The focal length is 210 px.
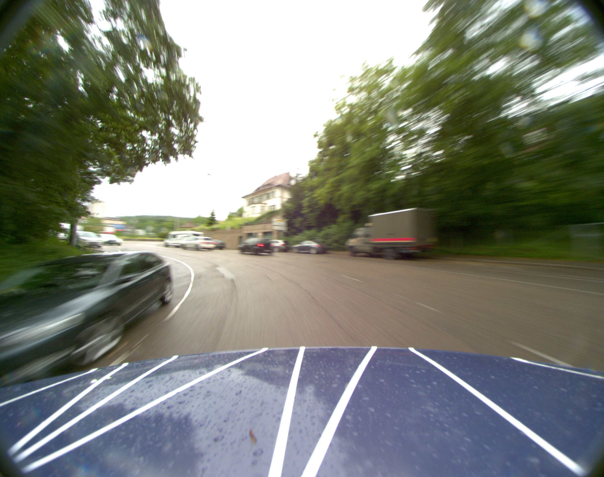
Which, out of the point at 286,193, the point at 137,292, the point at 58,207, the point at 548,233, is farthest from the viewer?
the point at 286,193

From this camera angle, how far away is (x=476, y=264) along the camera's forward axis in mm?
10992

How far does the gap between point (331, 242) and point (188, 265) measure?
14949 mm

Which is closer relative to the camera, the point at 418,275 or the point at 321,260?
the point at 418,275

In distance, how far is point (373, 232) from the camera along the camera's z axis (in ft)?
47.8

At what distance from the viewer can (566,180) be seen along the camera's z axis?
10.0m

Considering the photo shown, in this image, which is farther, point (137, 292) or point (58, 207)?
point (58, 207)

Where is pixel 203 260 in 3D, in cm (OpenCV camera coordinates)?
(-693, 140, 1477)

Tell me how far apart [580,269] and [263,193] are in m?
47.4

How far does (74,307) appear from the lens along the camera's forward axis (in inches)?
114

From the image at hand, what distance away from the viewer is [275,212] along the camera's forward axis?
41.3 m

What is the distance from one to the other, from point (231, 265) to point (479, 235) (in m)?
15.8

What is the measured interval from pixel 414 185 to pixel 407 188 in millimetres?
4284

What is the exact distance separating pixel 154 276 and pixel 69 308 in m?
2.27

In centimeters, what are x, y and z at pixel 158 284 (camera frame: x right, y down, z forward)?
(-347, 104, 508)

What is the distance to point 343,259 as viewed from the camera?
15535mm

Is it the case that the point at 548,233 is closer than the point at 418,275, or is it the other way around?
the point at 418,275

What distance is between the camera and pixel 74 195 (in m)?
11.1

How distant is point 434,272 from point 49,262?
14.3 metres

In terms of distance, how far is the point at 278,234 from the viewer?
30.7 m

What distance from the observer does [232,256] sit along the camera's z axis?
58.1 ft

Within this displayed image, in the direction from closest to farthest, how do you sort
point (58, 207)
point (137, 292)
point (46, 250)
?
point (137, 292)
point (46, 250)
point (58, 207)

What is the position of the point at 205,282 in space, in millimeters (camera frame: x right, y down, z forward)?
(-3865, 1656, 8394)
